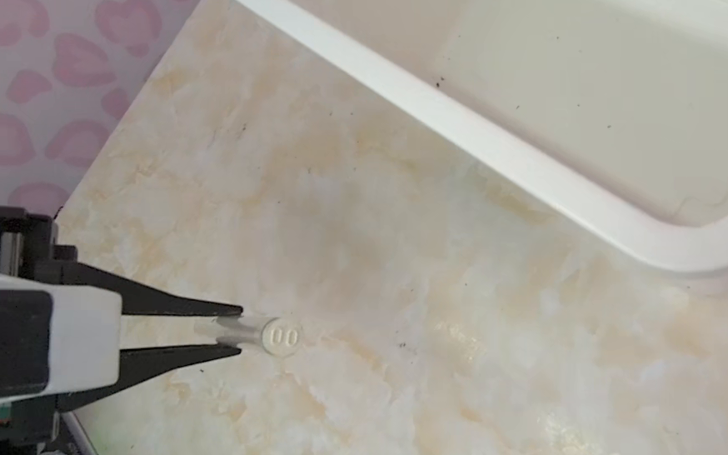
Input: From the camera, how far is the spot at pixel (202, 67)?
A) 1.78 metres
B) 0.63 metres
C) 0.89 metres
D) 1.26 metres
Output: B)
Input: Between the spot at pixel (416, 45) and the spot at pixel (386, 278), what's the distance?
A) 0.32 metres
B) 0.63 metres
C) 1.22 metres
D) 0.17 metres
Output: D)
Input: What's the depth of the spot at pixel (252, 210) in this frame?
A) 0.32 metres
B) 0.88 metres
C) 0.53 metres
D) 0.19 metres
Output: C)
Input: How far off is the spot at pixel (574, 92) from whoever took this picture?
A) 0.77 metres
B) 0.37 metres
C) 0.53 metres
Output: B)
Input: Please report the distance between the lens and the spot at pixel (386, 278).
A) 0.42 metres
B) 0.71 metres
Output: A)
